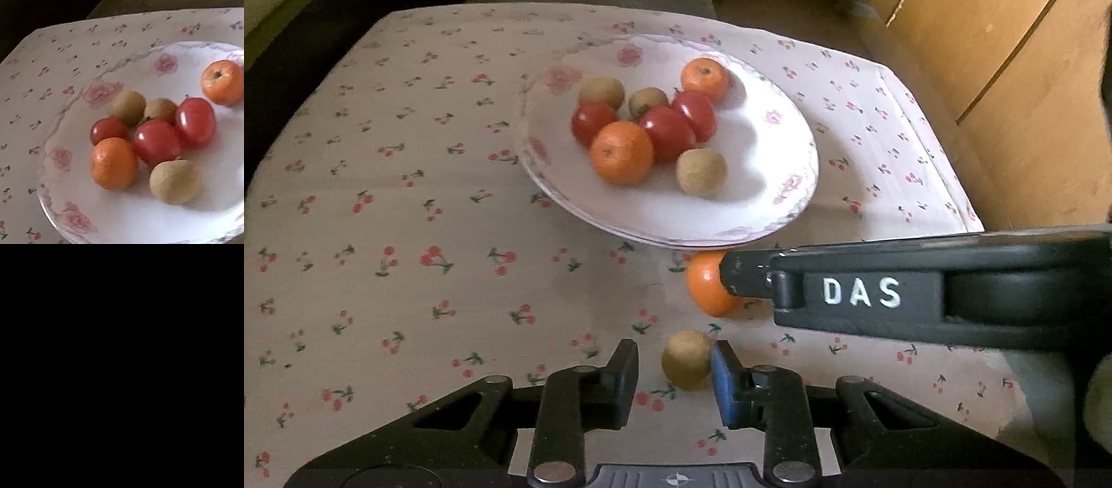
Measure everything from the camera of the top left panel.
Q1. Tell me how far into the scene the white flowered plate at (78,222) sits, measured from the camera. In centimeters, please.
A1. roughly 21.1 centimeters

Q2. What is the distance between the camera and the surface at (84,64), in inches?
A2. roughly 15.0 inches

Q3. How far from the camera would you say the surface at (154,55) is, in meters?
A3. roughly 0.289 meters

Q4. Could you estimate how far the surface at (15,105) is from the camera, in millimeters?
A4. roughly 376 millimeters

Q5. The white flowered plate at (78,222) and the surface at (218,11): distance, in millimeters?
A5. roughly 264 millimeters

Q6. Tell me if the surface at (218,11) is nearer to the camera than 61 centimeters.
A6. yes

